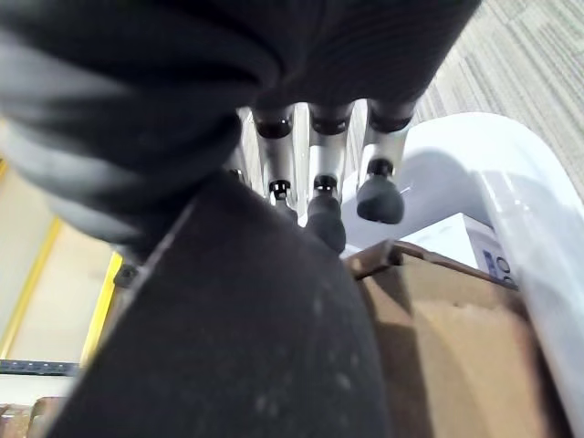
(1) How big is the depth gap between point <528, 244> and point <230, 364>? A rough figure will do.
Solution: approximately 84mm
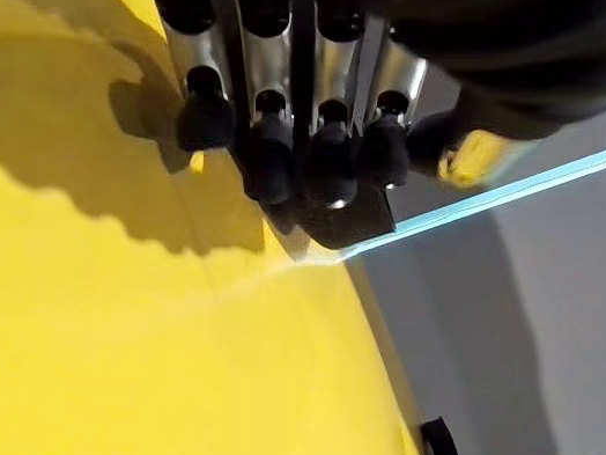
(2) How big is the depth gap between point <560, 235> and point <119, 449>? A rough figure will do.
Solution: approximately 628mm
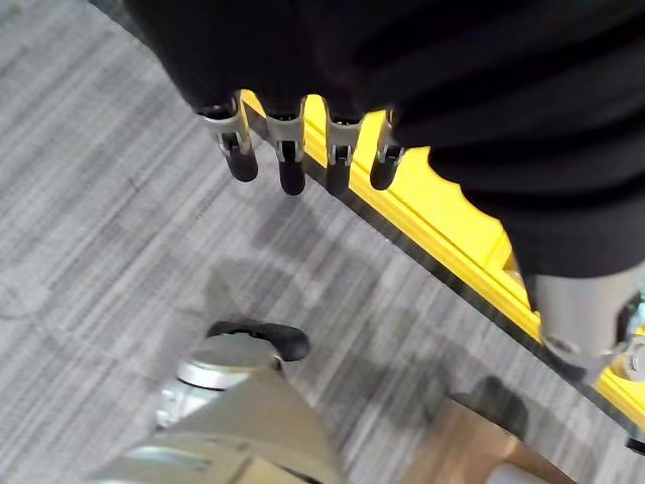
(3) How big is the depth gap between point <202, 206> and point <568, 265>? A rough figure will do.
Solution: approximately 507mm
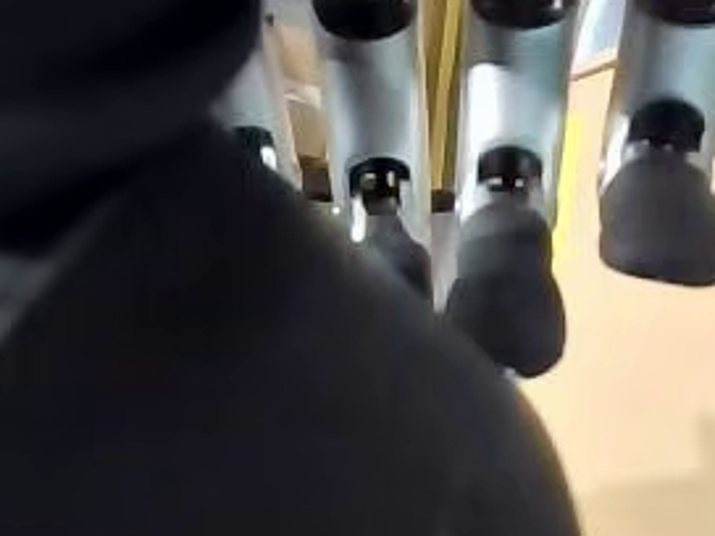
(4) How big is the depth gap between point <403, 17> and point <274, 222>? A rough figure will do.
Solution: approximately 60mm
